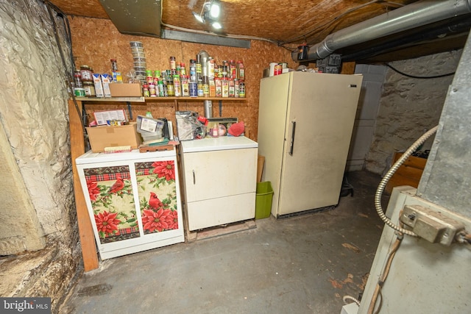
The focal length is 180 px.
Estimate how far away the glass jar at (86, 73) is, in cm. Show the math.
Edges: (86, 65), (86, 81)
True size: about 15.1 cm
Size in pixels = 81 - 65 = 16 px
Distance = focal length * true size / size in pixels = 180 * 15.1 / 16 = 169.9 cm
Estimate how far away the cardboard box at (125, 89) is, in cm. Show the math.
Edges: (109, 89), (142, 90)
True size: about 30.5 cm
Size in pixels = sqrt((142 - 109)^2 + (90 - 89)^2) = 33 px
Distance = focal length * true size / size in pixels = 180 * 30.5 / 33 = 166.4 cm
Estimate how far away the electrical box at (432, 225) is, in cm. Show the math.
Edges: (400, 214), (459, 239)
True size: about 20.5 cm
Size in pixels = sqrt((459 - 400)^2 + (239 - 214)^2) = 64 px
Distance = focal length * true size / size in pixels = 180 * 20.5 / 64 = 57.7 cm
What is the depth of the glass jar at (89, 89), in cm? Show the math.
Edges: (89, 81), (89, 96)
True size: about 14.4 cm
Size in pixels = 96 - 81 = 15 px
Distance = focal length * true size / size in pixels = 180 * 14.4 / 15 = 172.8 cm
